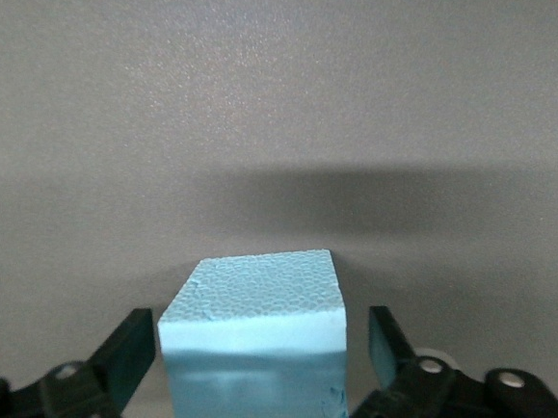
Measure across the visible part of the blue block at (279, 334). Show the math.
True size ~ 5.4 cm
Edges: (160, 337), (345, 333)
Size in pixels = sqrt((345 - 160)**2 + (337 - 333)**2) = 185 px
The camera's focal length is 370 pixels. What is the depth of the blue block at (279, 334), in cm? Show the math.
Distance from the camera = focal length * true size / size in pixels = 370 * 5.4 / 185 = 10.8 cm
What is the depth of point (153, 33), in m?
0.153
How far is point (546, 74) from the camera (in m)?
0.150
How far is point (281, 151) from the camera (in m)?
0.158
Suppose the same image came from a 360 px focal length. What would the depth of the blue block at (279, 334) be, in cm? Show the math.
Distance from the camera = focal length * true size / size in pixels = 360 * 5.4 / 185 = 10.5 cm
